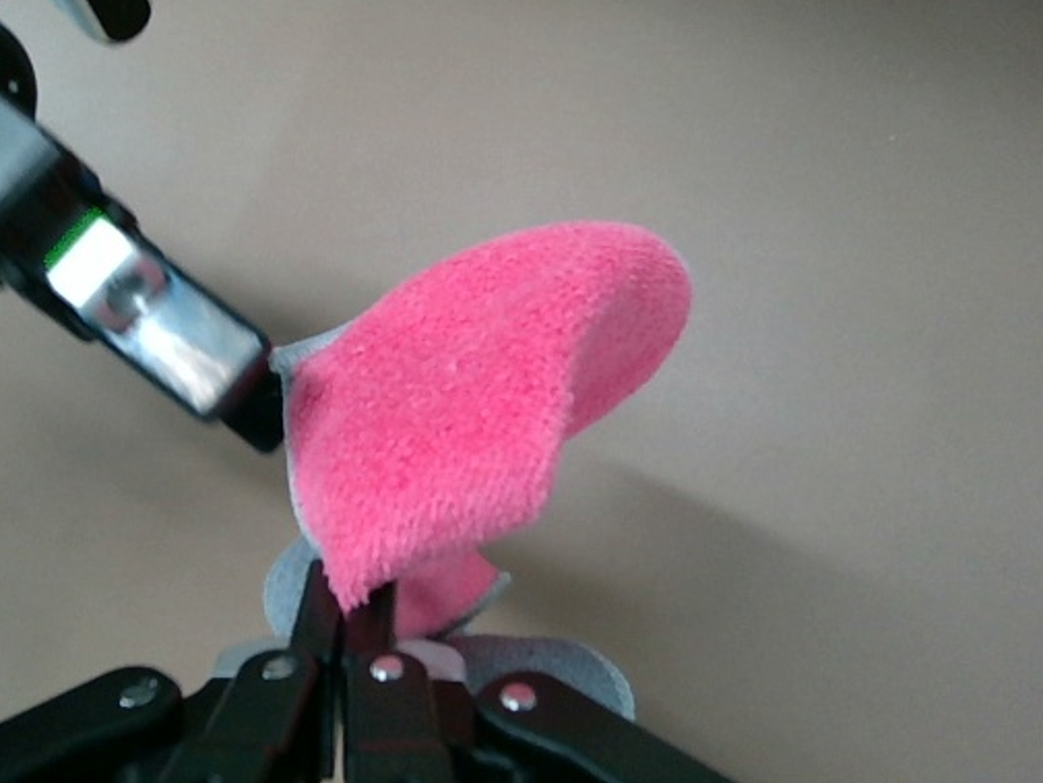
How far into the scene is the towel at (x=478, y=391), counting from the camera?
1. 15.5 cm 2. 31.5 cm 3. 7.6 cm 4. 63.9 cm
1
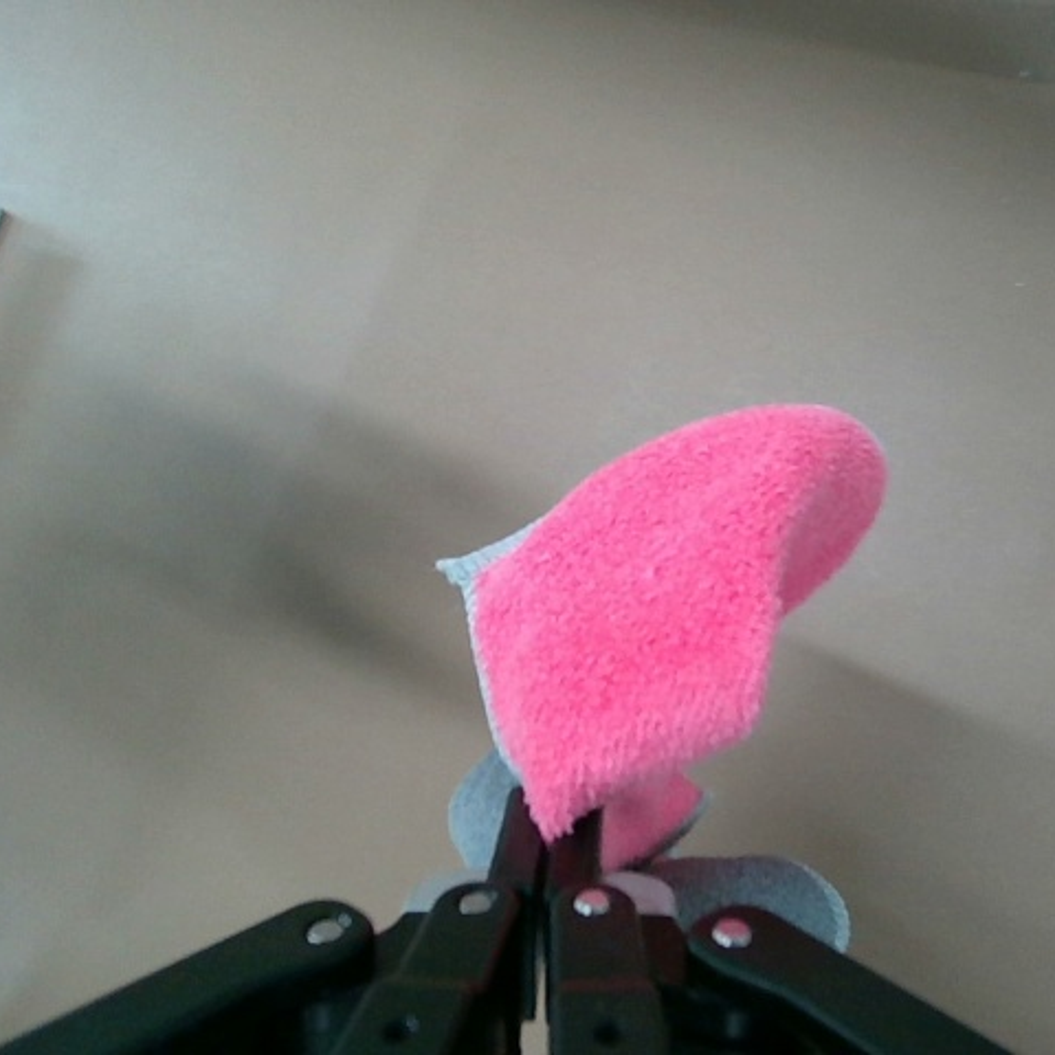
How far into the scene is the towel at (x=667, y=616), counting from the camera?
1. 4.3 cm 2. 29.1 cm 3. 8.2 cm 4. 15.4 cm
4
